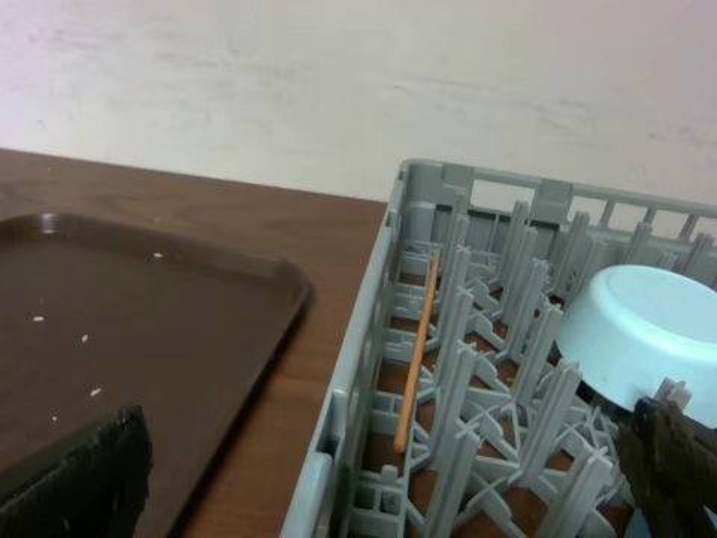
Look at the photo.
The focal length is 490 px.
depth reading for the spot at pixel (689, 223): 432 millimetres
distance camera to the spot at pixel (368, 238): 538 millimetres
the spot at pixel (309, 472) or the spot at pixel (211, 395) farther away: the spot at pixel (211, 395)
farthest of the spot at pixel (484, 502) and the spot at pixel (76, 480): the spot at pixel (484, 502)
